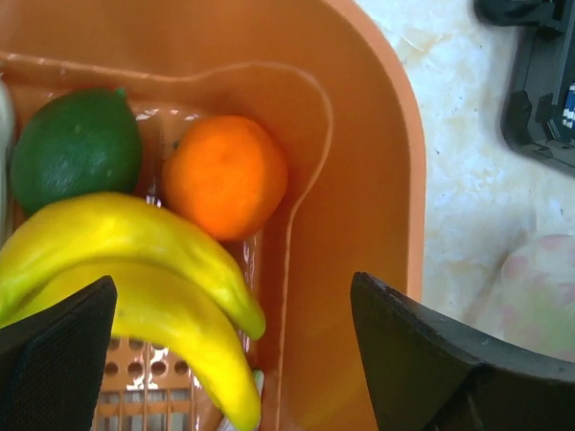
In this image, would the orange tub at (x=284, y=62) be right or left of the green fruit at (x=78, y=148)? right
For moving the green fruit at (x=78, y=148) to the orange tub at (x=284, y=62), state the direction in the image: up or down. up
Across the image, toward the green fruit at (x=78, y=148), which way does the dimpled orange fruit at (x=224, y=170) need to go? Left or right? left
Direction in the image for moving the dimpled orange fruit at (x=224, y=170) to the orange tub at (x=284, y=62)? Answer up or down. up
